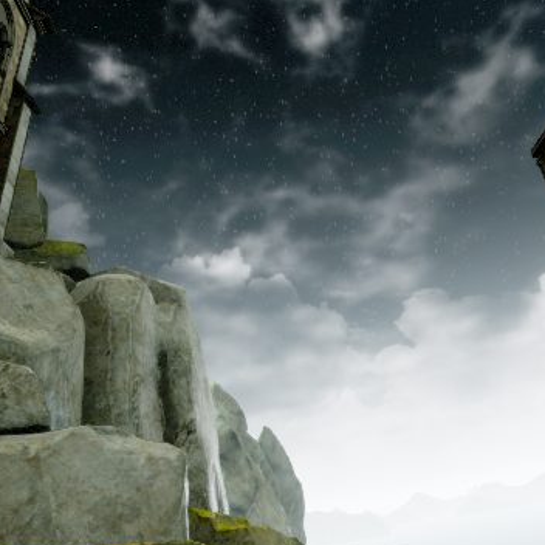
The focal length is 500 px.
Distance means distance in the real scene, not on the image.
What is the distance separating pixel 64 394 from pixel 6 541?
424 cm

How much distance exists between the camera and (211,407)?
20.0 m

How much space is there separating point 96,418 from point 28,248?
10.3 metres

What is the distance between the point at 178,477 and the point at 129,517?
2.91ft

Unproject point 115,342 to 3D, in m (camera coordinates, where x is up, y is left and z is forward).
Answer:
(-1.69, 3.98, 14.04)

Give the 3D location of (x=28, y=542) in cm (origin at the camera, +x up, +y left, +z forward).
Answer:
(-325, 293, 713)

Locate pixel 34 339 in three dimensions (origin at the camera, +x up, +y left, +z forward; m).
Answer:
(-1.14, 4.38, 10.31)

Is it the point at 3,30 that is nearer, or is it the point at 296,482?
the point at 3,30

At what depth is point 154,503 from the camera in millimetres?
8020

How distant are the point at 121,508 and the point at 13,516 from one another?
1.31 meters

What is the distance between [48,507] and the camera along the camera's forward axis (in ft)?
24.4

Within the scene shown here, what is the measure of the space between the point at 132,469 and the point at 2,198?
42.7 ft

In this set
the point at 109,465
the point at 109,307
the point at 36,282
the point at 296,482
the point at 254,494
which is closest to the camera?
the point at 109,465

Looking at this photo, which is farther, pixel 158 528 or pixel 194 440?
pixel 194 440

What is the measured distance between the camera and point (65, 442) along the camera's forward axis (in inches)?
326

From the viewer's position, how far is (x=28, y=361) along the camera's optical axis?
9.76 m

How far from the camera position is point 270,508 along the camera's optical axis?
60.6 m

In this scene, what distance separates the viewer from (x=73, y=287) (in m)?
16.1

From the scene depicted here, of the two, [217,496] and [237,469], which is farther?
[237,469]

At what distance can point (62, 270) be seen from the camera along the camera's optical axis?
20948 mm

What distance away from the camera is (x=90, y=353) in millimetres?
13872

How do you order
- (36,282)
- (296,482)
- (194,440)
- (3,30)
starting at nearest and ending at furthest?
(36,282) < (194,440) < (3,30) < (296,482)

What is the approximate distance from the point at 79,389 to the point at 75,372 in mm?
567
